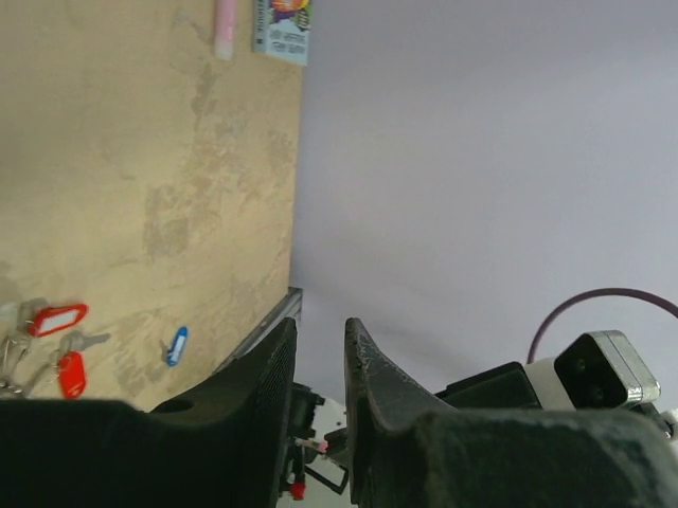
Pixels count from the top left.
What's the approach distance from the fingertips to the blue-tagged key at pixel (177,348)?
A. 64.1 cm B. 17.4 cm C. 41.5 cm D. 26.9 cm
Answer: B
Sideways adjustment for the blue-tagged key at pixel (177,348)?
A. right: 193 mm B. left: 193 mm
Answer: B
